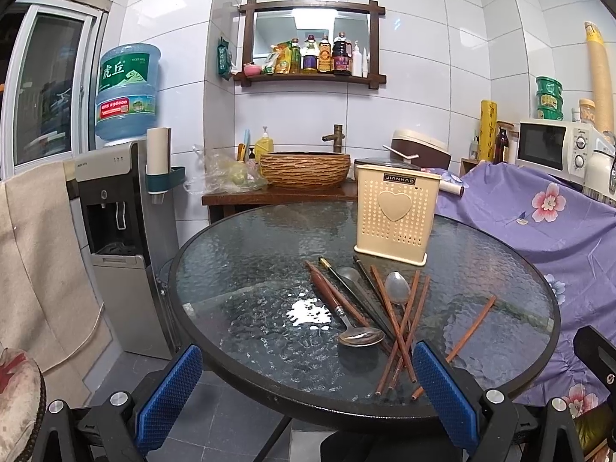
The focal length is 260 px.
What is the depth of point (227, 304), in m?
0.33
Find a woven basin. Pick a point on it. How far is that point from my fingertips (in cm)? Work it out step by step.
Where the fingertips would meet: pixel (307, 335), depth ≈ 13.1 cm
Woven basin: pixel (300, 171), depth ≈ 93.8 cm
Forward = object depth − fingertip depth = 93.8 − 13.1 = 80.7 cm
Right of the fingertips ≈ -3.0 cm
Down from the fingertips ≈ -39.2 cm
Distance = √(forward² + right² + down²) = √(80.7² + (-3.0)² + (-39.2)²) = 89.8 cm
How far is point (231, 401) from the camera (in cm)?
89.6
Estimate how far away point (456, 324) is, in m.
0.29
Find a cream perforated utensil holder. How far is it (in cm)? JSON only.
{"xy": [398, 200], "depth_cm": 40.2}
